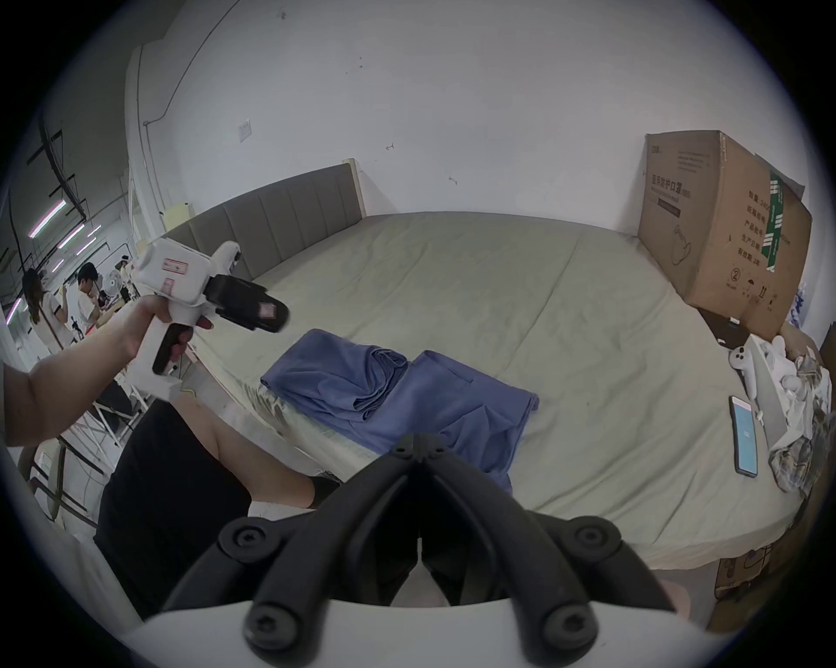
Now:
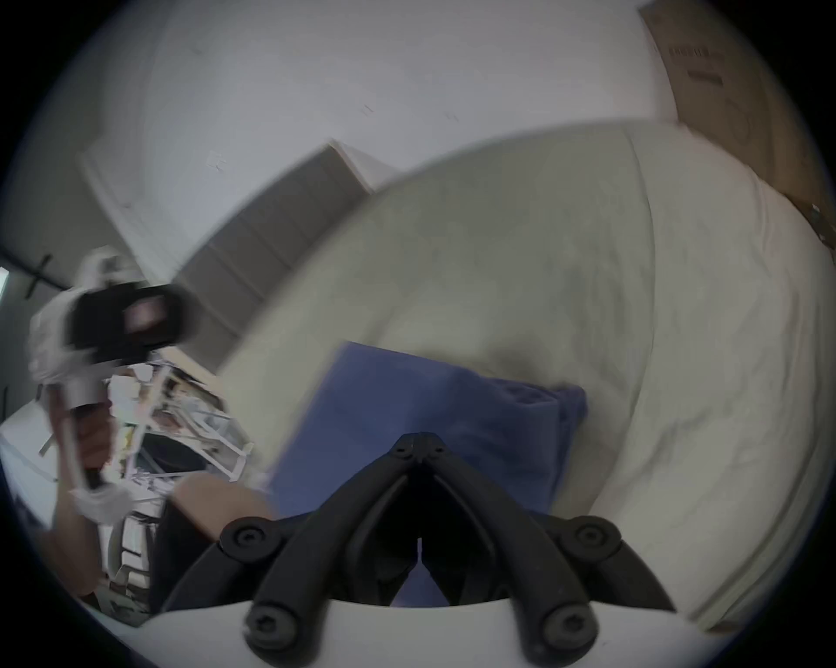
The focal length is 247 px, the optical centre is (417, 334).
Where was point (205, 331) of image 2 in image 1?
hidden
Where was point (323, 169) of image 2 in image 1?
[335, 180]
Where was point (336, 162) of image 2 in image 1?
[347, 179]
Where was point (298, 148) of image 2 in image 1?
[321, 153]
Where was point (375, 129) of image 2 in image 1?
[389, 168]
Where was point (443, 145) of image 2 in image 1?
[436, 202]
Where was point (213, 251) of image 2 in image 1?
[228, 214]
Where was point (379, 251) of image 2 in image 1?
[368, 273]
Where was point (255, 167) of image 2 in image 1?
[277, 150]
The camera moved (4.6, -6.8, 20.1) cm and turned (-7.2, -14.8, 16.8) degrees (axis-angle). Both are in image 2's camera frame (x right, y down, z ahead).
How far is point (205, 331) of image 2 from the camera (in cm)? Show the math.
Match in image 1: hidden, so can't triangulate
Depth ≈ 62.5 cm
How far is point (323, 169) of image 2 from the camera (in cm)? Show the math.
Match in image 1: (335, 180)
Lens distortion: too large to triangulate
Depth ≈ 94.9 cm
